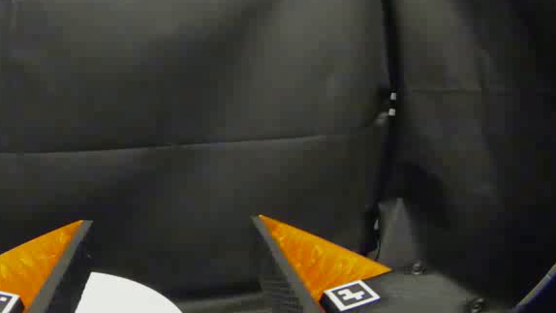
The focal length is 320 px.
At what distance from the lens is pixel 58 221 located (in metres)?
0.566

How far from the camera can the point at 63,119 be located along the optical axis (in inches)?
20.37

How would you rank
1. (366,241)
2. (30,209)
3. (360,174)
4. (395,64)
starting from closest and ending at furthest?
1. (30,209)
2. (395,64)
3. (360,174)
4. (366,241)

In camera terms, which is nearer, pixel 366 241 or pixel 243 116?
pixel 243 116

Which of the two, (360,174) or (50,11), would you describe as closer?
(50,11)

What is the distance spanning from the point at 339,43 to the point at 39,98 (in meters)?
0.678

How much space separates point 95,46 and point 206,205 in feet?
1.478

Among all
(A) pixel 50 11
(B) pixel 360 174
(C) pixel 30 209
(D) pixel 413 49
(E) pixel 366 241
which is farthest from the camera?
(E) pixel 366 241

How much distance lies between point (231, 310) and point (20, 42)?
3.065 feet

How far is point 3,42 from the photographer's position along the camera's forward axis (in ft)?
1.381

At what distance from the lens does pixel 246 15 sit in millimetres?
601

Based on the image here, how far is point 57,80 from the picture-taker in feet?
1.616

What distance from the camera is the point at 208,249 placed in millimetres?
711

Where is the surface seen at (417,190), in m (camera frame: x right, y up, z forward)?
(0.358, -0.112, 0.743)

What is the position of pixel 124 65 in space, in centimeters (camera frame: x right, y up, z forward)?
(-29.3, 19.9, 53.7)

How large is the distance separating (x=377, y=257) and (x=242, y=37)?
0.747 metres

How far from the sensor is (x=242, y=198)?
70.2cm

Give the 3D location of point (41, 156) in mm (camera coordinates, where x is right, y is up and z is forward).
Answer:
(-471, -22, 518)

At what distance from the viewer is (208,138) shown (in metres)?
0.637

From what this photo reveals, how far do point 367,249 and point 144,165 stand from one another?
27.86 inches

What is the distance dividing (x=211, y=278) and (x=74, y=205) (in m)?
0.391

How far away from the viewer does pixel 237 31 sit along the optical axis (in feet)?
1.979
